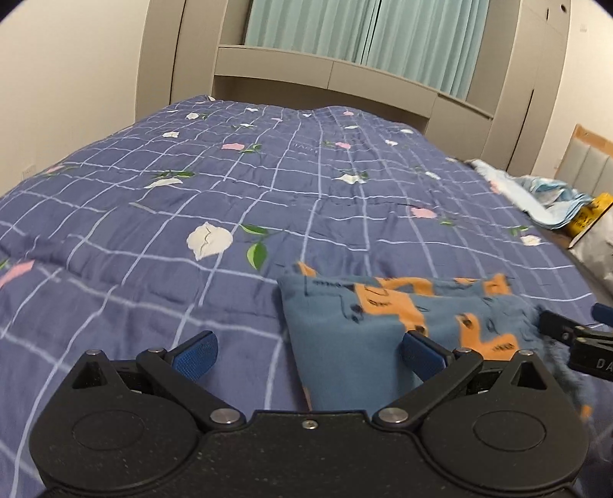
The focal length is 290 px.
Q1. What's the depth of the purple checked bedspread seen at (229, 199) in this frame? Use cm. A rough figure will do.
A1. Roughly 31 centimeters

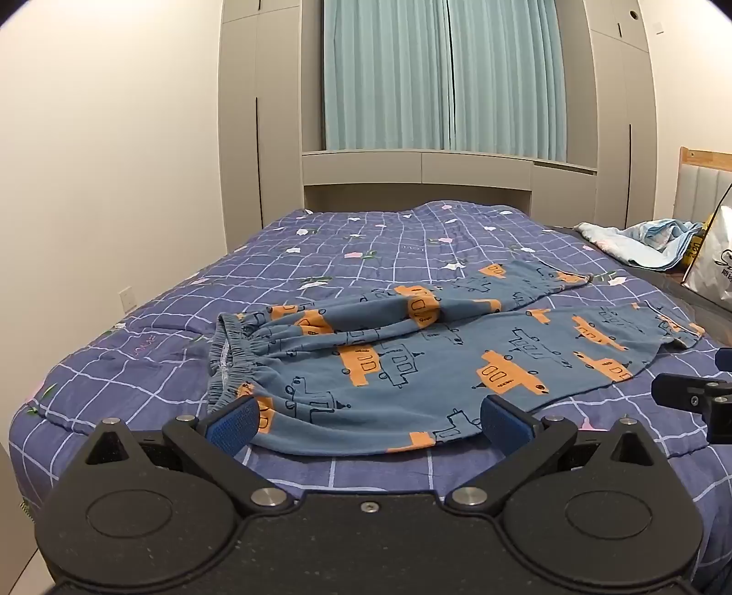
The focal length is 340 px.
Q2. What's the depth of point (580, 94) in this frame? Use cm. A rough figure will do.
A2. Roughly 166 centimeters

